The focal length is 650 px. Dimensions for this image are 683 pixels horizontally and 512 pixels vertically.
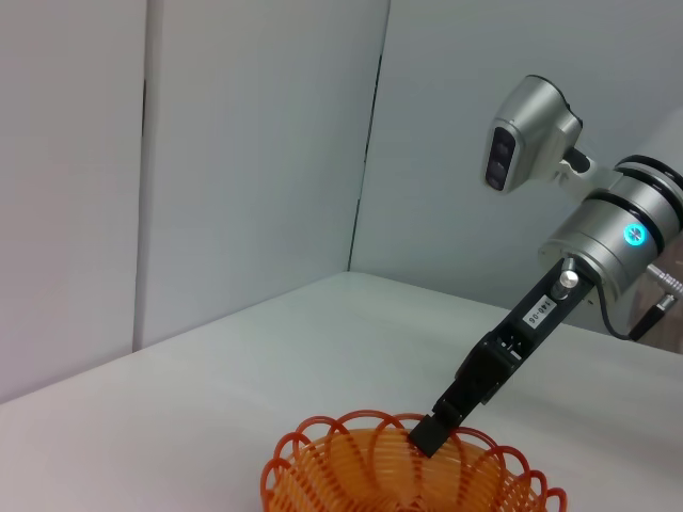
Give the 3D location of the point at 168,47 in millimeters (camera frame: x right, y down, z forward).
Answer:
(-134, -171, 527)

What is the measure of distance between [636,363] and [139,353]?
1.759 feet

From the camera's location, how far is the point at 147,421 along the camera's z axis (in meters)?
0.475

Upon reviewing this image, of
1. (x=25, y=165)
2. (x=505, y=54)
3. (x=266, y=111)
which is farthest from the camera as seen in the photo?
(x=505, y=54)

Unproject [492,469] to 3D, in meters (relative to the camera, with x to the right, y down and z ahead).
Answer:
(0.093, 0.124, 0.385)

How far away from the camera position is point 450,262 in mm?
930

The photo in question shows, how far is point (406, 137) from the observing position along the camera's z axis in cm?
91.3

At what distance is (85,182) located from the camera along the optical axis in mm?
488

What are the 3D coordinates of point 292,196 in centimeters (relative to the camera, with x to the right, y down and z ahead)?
(-5.0, -7.4, 77.2)

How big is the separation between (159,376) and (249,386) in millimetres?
75

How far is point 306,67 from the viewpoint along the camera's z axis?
2.374 ft

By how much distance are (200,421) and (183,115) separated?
25.9 cm

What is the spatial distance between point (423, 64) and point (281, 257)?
335mm

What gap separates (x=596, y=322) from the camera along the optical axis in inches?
34.88

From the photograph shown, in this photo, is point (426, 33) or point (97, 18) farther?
point (426, 33)

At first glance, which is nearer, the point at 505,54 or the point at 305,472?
the point at 305,472

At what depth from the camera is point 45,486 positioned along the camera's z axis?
0.388 metres

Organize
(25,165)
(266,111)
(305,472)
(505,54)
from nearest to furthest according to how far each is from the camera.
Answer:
(305,472)
(25,165)
(266,111)
(505,54)

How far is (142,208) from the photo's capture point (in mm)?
549

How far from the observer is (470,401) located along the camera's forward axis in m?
0.366

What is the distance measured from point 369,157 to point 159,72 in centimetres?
45.6

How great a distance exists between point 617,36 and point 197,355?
2.006ft

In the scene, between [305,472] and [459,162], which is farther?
[459,162]
